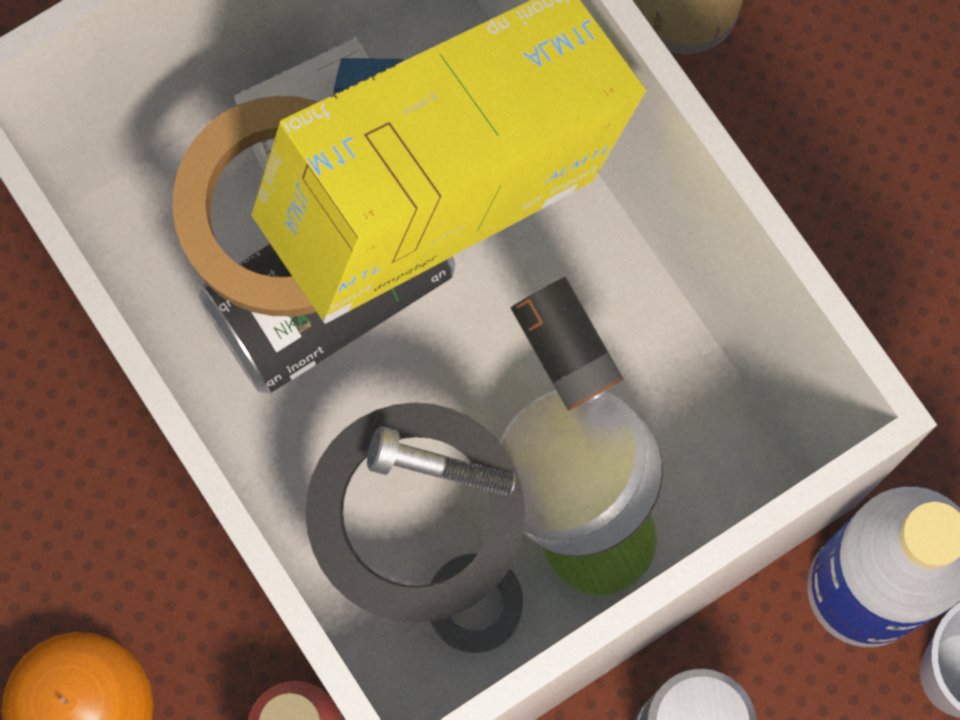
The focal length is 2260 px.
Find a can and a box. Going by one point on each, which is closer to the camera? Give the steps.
Can: at (583, 472), depth ≈ 115.5 cm
Box: at (443, 151), depth ≈ 102.9 cm
Comparison: 102.9 < 115.5
Closer to the camera: box
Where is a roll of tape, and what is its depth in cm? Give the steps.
Position in the image: (340, 549)
Opposite edges: (366, 414), (464, 610)
Apparent span = √((464 - 366)² + (610 - 414)²) = 219 px
True span ≈ 11.0 cm
Depth = focal length × true span / apparent span = 2260 × 11.0 / 219 = 113.5 cm
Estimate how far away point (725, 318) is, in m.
1.224
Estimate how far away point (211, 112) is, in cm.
129.0
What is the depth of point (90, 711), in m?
1.156
